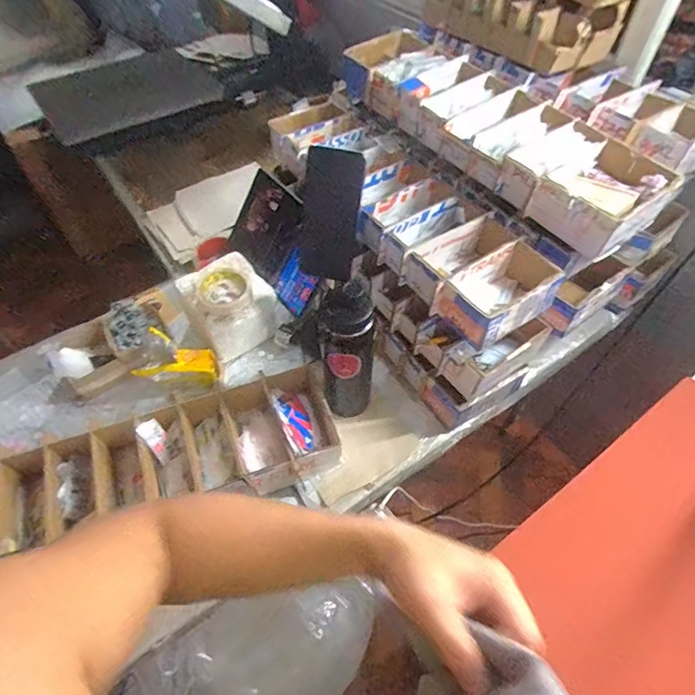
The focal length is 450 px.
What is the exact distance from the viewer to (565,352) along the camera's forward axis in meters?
0.87

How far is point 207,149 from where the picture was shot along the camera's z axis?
165.5cm

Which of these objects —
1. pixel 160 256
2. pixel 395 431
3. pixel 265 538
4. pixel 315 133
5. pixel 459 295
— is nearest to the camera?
pixel 265 538

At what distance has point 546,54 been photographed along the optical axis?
804 mm

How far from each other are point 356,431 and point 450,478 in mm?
930

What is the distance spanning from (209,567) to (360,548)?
0.13 m

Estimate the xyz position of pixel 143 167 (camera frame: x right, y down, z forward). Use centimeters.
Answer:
(-70.4, -61.9, 156.6)

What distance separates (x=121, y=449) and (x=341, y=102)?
0.80 m

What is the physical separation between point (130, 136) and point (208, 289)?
99.6 centimetres

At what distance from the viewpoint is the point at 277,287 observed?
32.72 inches

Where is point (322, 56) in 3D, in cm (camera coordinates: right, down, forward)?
(-9.6, -111.6, 174.2)

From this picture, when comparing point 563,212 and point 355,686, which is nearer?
point 563,212

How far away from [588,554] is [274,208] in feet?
2.34

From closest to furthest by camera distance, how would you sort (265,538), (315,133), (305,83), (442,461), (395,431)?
(265,538), (395,431), (315,133), (442,461), (305,83)

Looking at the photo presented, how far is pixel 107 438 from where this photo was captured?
2.266 ft

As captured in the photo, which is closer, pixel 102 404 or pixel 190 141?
pixel 102 404

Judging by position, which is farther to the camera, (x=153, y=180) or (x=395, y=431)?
(x=153, y=180)

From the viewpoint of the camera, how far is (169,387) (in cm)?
77.5

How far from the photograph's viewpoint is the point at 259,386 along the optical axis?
746 millimetres

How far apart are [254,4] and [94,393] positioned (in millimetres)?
1032

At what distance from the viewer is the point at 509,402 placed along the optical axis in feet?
2.72

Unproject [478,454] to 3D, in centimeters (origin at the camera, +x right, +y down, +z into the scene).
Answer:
(44.9, 36.8, 156.0)

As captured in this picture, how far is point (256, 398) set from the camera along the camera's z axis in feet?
2.49
